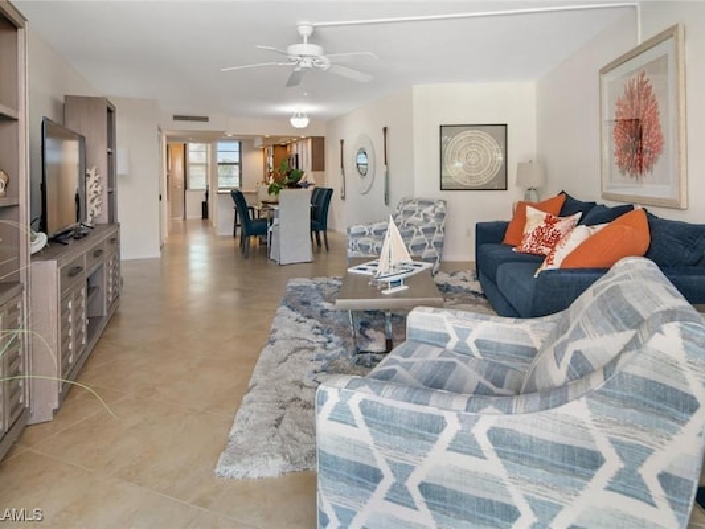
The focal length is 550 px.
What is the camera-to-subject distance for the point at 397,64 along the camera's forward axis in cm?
586

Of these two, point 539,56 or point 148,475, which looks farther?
point 539,56

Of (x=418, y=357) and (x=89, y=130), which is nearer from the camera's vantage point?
(x=418, y=357)

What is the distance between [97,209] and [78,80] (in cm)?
219

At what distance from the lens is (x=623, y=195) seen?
4.17 metres

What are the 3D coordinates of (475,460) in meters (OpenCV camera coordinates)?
(0.29, 0.46, 1.28)

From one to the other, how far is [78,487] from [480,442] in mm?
1594

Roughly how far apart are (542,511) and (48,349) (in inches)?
93.7

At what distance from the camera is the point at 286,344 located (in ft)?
12.1

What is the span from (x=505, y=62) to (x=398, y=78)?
141 centimetres

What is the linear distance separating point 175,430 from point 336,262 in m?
5.00

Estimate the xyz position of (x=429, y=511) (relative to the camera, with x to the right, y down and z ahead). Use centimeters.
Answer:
(19, 61, 135)

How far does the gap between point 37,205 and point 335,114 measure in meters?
6.48

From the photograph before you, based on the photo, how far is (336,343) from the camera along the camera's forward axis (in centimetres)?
370

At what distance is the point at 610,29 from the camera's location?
440 centimetres

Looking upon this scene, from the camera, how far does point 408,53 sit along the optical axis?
5.39 meters

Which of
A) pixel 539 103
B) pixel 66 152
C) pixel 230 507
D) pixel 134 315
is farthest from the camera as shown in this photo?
pixel 539 103

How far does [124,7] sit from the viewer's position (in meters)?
4.01

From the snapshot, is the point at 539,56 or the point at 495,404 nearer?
the point at 495,404

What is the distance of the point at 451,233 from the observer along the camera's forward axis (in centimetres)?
717

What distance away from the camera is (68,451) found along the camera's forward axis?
7.74ft

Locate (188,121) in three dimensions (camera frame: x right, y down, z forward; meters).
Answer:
(-2.93, -2.58, 10.03)

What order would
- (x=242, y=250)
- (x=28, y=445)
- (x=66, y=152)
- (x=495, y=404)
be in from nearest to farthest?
(x=495, y=404), (x=28, y=445), (x=66, y=152), (x=242, y=250)
